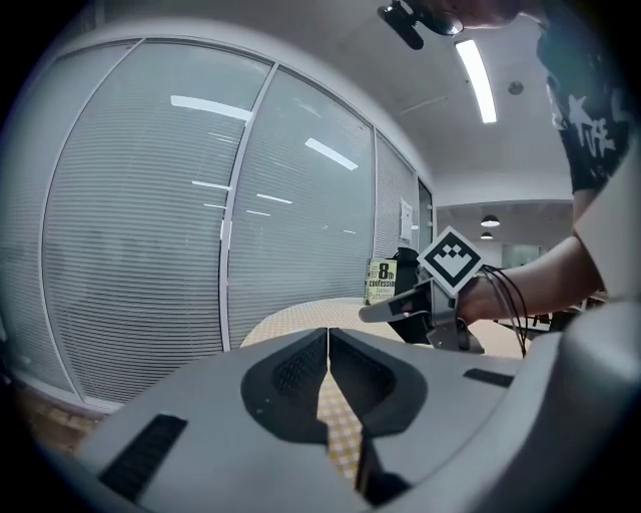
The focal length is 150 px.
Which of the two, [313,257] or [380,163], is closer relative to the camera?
[313,257]

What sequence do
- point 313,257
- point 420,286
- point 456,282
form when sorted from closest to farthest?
point 456,282, point 420,286, point 313,257

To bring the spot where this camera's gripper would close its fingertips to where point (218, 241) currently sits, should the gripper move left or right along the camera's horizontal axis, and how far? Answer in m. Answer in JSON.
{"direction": "left", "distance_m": 0.476}

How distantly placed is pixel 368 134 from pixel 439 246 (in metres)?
1.60

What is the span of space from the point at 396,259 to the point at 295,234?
86.3 centimetres

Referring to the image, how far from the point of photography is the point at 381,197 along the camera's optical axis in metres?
1.32

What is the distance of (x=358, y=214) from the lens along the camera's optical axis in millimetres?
1141

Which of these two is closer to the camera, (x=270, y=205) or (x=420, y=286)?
(x=420, y=286)

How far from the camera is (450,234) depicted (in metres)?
0.16

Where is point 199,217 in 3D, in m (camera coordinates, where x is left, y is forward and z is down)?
(0.536, 0.545, -0.166)

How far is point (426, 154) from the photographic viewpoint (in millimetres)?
2262

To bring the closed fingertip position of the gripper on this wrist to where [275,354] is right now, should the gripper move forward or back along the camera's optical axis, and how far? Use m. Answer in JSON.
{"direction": "back", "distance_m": 0.045}

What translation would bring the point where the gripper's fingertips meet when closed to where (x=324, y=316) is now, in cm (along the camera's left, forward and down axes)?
(0.2, 49.9, 20.0)

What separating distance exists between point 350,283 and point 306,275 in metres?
0.39

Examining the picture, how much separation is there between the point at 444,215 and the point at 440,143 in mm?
1580

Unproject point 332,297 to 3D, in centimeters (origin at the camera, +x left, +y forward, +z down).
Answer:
(-6.5, 101.8, 28.4)

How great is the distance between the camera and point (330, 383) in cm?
24.9

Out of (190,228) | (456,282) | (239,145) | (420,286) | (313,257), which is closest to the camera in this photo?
(456,282)

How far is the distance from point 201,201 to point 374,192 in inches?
49.95

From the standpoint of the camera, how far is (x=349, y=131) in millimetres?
1054

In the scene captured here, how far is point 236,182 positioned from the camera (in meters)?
0.62

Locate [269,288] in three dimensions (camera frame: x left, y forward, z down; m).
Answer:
(0.277, 0.761, 0.170)

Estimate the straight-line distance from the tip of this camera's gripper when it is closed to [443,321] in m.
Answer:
0.13

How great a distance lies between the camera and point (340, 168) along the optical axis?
1.01 metres

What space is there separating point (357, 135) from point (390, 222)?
88.4cm

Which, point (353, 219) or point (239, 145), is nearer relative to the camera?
point (239, 145)

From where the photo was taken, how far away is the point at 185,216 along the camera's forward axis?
507 mm
